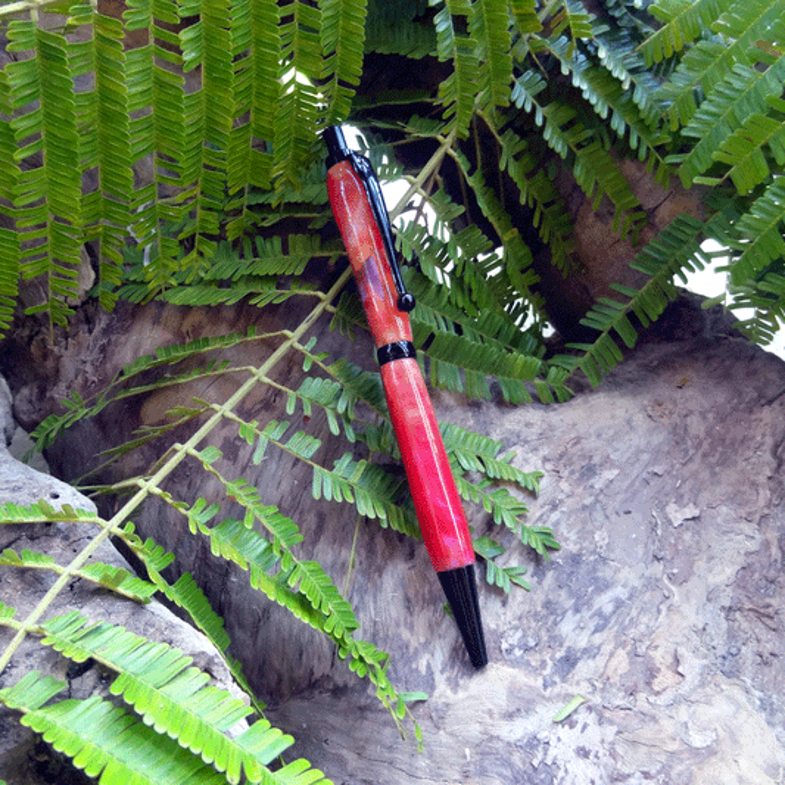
What's the z-distance of the ballpoint pen near [404, 382] from the camera in metres? Roughly is fine. Tell me briefly.
I'd say 0.27 metres.
Which object, the black pen clip near [374, 202] or the fern frond near [50, 168], has more distance to the camera? Tell me briefly.
My answer is the black pen clip.
From this vantage point, how far off is the pen barrel near [427, 467] in metres? Roughly is fine. Tell me briefly.
Roughly 0.26 metres from the viewpoint.
Find the distance between the black pen tip near [466, 610] and the camera. Use metres. Roughly is fine. Tell me briefly.
Looks like 0.26 metres.
What's the camera's distance to the surface at [527, 600] in metres? Roughly is fine. Tell me briefly.
Looks like 0.28 metres.
How far apart are the black pen tip near [466, 610] and the ballpoint pen near [404, 382] in real space, point to point in metres? Roughly is fine. Tell me briefly.
Estimated: 0.05 metres.
Based on this photo, what's the distance between the black pen clip near [374, 202] and the pen barrel near [427, 467] in metres? Roughly is fine. Tell me briefly.
Roughly 0.07 metres.
How far is the fern frond near [50, 168] located from the surface at [162, 314] in metres? Roughly is fine. Tell me briefly.
About 0.08 metres apart.
